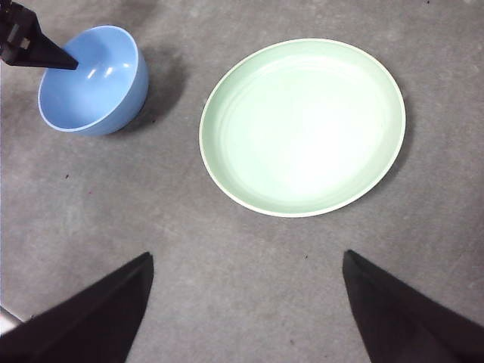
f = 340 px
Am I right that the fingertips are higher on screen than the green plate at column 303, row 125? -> no
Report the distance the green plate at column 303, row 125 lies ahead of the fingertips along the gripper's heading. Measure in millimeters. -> ~246 mm
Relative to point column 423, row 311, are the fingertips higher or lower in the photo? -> higher
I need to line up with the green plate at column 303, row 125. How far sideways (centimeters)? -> 5.7 cm to the right
